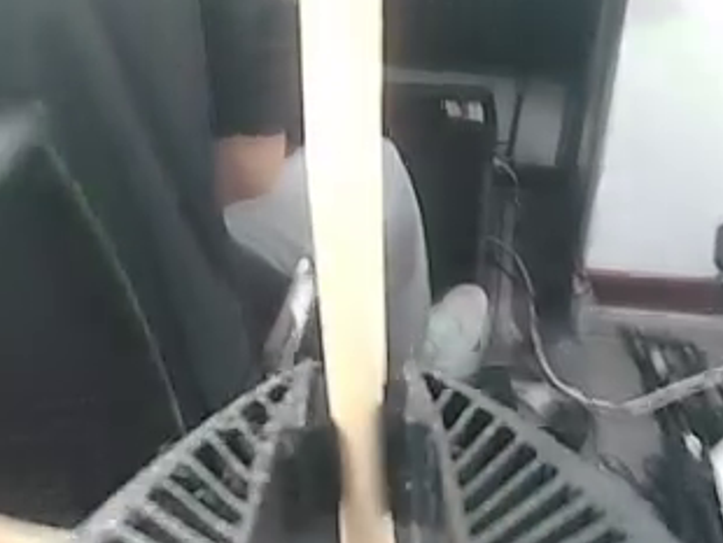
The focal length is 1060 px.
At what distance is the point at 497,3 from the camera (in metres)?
1.245

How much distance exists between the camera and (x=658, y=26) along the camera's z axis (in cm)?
124.6

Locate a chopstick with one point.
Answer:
(346, 145)

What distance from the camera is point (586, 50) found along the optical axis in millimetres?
1273

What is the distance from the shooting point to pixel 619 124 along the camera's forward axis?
1.312 metres

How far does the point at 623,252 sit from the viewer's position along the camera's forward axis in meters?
1.393
